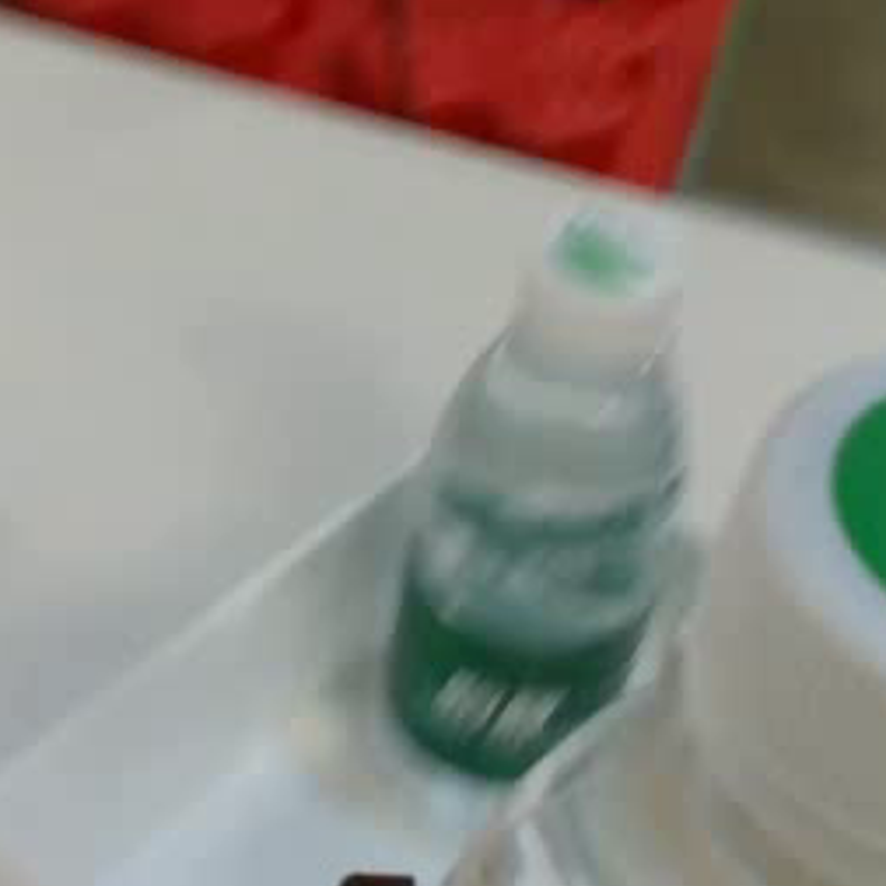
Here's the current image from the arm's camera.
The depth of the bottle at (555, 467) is 44.2 centimeters.
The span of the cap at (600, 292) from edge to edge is 3.1 centimeters.
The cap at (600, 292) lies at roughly 41.8 centimeters from the camera.
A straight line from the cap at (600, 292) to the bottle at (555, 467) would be 4.1 centimeters long.
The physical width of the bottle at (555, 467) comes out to 5.3 centimeters.
